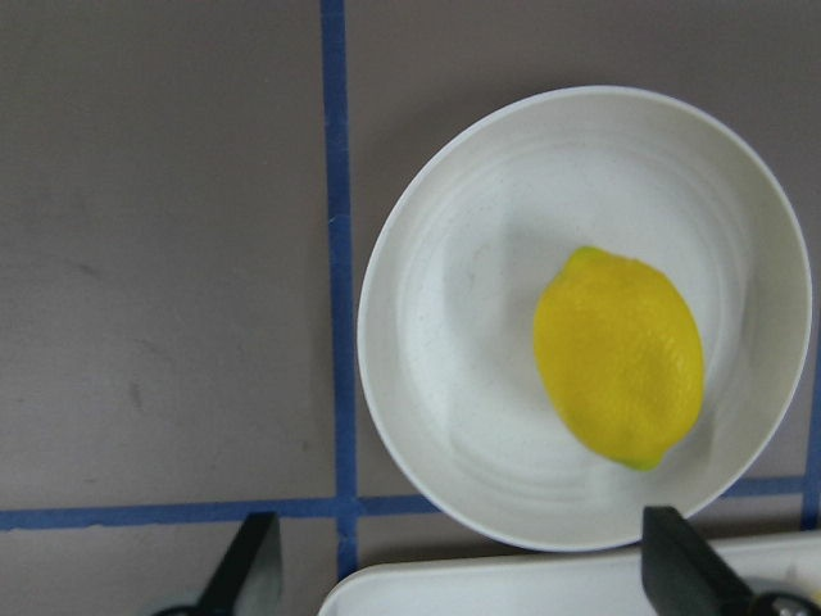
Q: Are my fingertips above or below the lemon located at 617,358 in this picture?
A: below
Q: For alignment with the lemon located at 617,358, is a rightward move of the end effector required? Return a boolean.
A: true
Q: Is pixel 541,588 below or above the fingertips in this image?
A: below
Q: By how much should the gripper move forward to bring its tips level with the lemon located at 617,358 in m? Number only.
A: 0.062
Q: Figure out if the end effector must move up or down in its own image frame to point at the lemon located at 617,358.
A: up
